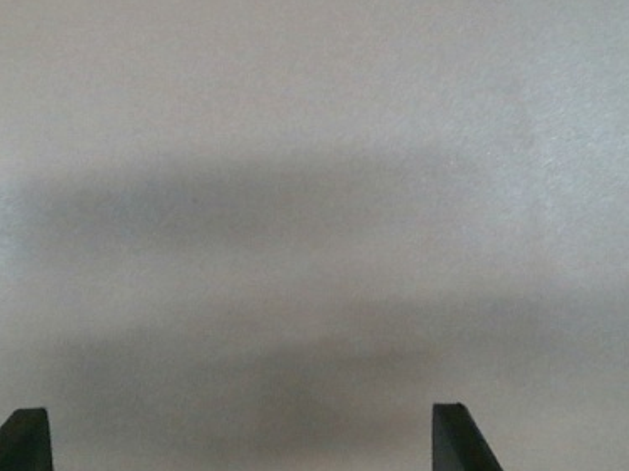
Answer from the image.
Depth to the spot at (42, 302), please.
24 centimetres
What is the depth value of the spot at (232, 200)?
23 centimetres
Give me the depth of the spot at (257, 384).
23 centimetres
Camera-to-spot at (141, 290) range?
24 centimetres
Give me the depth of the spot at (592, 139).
22 centimetres
